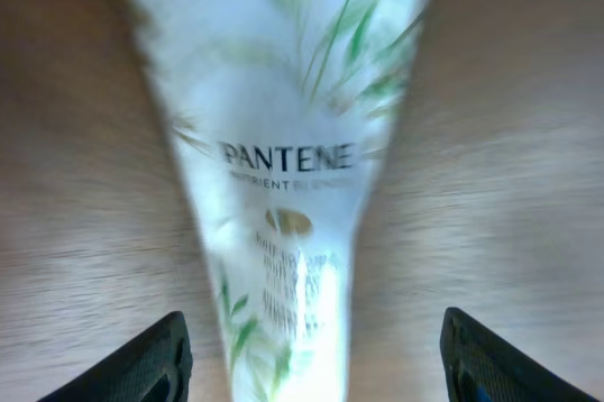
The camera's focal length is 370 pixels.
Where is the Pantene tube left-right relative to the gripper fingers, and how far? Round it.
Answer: left: 1 cm
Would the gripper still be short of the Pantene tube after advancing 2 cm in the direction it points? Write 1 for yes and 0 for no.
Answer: 1
